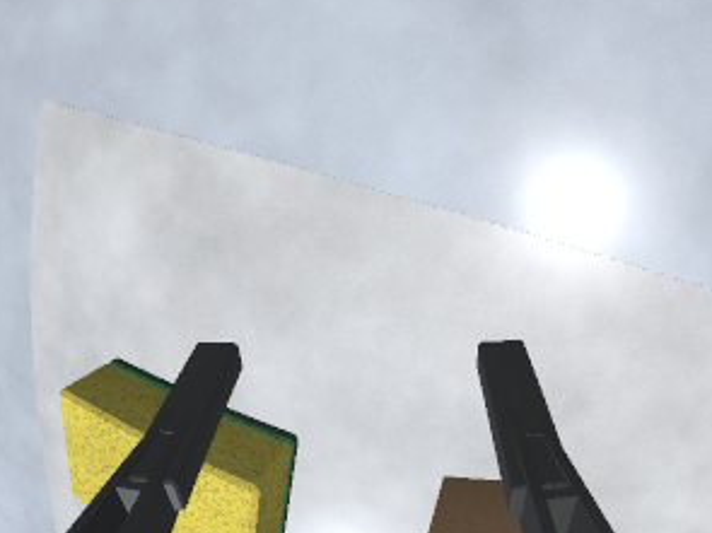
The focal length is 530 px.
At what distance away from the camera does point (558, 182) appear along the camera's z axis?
0.148 metres

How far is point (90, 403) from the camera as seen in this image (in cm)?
18.1

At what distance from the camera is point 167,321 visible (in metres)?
0.203

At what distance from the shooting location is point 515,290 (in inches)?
6.26

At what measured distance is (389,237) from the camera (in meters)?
0.167

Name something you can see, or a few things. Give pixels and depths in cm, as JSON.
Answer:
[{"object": "sponge", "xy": [228, 483], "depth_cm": 16.6}]

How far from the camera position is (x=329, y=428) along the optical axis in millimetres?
192

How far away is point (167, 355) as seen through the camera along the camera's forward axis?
0.682ft

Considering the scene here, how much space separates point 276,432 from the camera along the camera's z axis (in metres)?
0.194
